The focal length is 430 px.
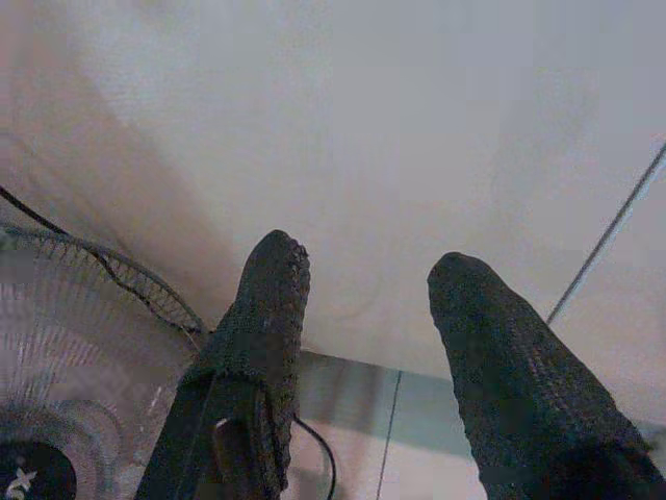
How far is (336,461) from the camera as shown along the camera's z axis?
2.047ft

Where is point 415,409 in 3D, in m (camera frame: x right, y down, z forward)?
(0.117, 0.239, 0.640)

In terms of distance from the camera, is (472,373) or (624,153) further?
(624,153)

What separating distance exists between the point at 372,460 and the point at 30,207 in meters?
0.542

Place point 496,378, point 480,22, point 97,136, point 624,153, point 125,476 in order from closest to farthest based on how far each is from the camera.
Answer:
point 496,378
point 480,22
point 624,153
point 97,136
point 125,476

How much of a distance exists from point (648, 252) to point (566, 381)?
0.248 meters

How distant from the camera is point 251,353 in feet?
0.212

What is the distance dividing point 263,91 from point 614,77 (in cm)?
16.6

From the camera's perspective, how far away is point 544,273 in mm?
301

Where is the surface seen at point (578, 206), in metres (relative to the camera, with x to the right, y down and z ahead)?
(0.137, -0.026, 0.239)

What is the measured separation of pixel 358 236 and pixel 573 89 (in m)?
0.180

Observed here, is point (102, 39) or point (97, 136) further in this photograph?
point (97, 136)

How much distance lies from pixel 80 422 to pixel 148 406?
0.067m

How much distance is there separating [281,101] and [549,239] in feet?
0.611

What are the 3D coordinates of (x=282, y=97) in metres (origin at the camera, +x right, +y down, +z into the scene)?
(-0.031, -0.085, 0.230)

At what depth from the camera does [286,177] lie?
0.288 meters

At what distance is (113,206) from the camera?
0.392 meters

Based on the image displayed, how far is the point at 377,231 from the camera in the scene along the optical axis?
314mm

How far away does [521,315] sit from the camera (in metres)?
0.073

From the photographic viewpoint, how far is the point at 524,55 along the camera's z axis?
0.176 metres

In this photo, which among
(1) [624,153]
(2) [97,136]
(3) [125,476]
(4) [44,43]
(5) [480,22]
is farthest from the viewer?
(3) [125,476]

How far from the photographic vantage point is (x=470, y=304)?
0.081 metres

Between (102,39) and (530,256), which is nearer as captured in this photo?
(102,39)
